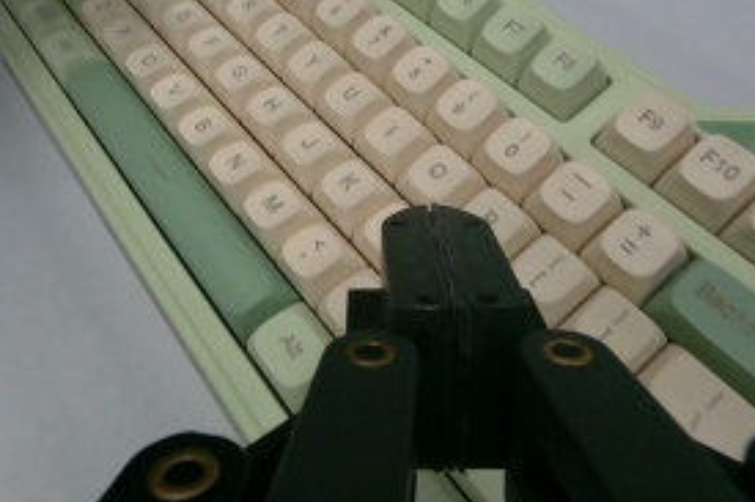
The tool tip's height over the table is 0.059 m.
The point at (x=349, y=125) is 0.028 m above the table.
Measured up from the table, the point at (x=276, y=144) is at 0.026 m.
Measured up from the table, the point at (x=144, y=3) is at 0.028 m.
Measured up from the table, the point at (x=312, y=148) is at 0.030 m.
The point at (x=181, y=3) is 0.030 m above the table.
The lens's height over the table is 0.160 m.
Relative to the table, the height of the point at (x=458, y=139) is 0.031 m.
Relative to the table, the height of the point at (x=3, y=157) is 0.000 m.
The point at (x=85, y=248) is 0.000 m above the table.
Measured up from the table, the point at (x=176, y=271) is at 0.023 m.
